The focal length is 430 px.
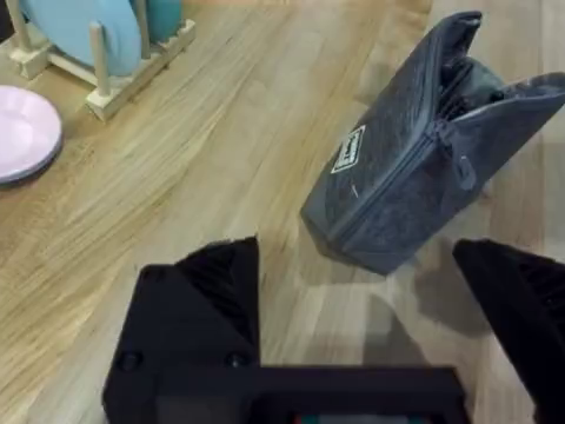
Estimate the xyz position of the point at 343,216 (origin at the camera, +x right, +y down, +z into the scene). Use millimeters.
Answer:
(37, 3, 263)

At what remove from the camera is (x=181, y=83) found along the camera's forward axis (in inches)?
13.68

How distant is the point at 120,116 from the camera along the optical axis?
0.314m

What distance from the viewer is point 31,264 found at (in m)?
0.241

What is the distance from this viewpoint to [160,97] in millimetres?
333

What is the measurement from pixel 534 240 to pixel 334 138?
17.6cm

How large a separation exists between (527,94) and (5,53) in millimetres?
411

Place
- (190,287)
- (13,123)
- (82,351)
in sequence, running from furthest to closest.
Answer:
(13,123), (82,351), (190,287)

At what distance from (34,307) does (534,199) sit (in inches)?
15.08

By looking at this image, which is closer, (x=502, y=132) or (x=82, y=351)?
(x=82, y=351)

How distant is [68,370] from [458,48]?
366 mm

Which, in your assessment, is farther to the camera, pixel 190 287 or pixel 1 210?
pixel 1 210

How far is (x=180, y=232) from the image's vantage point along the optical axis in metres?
0.275

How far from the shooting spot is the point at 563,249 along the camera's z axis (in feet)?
1.148

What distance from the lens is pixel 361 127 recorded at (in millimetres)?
300

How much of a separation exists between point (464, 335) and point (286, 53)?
278 millimetres

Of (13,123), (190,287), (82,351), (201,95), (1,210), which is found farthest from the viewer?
(201,95)

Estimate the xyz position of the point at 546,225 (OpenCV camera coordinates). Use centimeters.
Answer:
(21.4, 1.1, 36.0)

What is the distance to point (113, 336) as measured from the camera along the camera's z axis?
23.2 centimetres

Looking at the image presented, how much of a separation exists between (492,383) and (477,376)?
0.033 feet

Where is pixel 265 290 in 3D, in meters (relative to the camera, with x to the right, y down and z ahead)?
(-0.011, 0.049, 0.269)

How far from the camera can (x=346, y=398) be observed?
0.089 metres

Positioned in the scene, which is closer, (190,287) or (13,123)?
(190,287)
